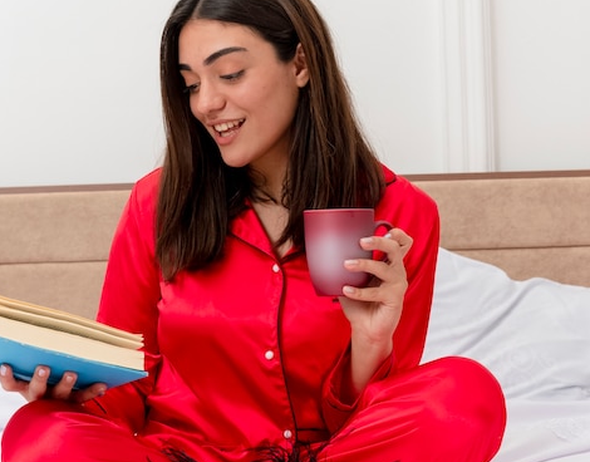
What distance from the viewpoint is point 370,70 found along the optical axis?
2692 mm

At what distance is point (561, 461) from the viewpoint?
5.68 feet

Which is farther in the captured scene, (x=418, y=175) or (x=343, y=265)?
(x=418, y=175)

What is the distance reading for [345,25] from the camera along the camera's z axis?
268 centimetres

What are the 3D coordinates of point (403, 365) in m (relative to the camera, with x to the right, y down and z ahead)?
(0.18, 0.22, 1.63)

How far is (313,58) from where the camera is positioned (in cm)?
163

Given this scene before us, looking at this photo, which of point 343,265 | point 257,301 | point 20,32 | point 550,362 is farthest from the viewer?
point 20,32

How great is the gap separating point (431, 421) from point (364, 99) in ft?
4.77

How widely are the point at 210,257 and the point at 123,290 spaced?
165mm

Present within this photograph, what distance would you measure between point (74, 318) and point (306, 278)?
46 cm

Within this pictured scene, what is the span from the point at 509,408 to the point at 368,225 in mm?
887

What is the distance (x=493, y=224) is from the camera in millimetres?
2553

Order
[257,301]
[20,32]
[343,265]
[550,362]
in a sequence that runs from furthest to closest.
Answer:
[20,32]
[550,362]
[257,301]
[343,265]

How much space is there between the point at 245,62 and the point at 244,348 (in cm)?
46

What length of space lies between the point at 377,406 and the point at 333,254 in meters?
0.26

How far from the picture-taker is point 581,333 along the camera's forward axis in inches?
90.4

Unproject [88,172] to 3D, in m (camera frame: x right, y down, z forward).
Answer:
(-0.56, -0.16, 2.67)

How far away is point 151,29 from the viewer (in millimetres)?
2675

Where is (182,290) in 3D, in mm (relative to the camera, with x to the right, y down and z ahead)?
(-186, 99, 1624)

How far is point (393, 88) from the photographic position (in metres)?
2.70

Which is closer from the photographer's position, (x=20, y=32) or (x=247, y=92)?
(x=247, y=92)

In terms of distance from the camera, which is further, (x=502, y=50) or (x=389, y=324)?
(x=502, y=50)

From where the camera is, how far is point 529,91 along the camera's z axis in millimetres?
2714
